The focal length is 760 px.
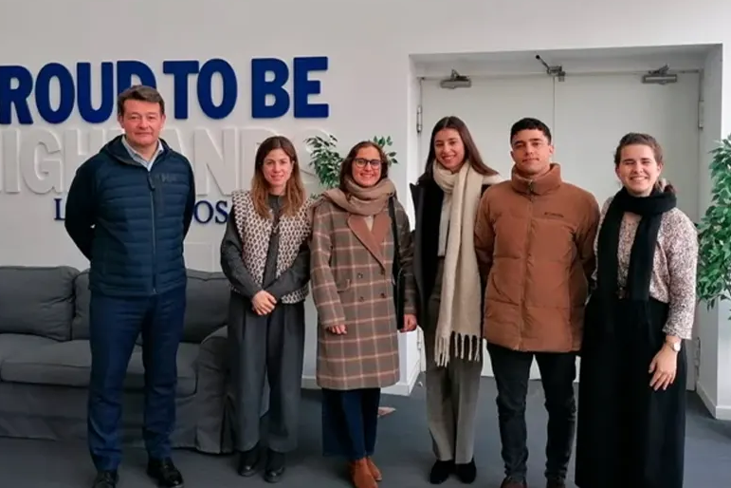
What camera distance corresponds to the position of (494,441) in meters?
3.72

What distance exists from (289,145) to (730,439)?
102 inches

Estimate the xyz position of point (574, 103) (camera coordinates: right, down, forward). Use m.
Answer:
(1.23, -0.83, 4.52)

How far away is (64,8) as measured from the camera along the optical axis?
4721 millimetres

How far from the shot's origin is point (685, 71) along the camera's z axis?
4.38 metres

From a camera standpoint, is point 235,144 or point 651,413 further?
point 235,144

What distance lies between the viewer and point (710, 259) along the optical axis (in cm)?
359

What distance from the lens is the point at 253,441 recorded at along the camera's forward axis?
3297mm

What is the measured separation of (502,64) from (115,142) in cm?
245

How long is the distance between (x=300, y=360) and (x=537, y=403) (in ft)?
5.45

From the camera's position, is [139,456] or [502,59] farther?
[502,59]

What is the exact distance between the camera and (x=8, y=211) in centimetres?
490

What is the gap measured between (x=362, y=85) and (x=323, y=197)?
1.49 metres

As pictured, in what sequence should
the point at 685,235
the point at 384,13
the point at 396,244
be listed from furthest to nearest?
1. the point at 384,13
2. the point at 396,244
3. the point at 685,235

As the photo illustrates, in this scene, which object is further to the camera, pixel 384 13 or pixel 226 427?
pixel 384 13

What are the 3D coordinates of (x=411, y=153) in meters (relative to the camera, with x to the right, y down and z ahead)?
(0.28, -0.54, 4.53)

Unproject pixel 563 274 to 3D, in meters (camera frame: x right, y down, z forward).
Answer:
(0.71, 0.11, 2.72)

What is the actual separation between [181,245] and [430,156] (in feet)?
3.62

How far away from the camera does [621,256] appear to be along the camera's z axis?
261cm

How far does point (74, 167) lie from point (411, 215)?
7.04ft

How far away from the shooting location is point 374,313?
10.1ft

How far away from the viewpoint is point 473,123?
4657 mm

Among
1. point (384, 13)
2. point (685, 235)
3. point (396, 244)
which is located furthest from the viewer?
point (384, 13)
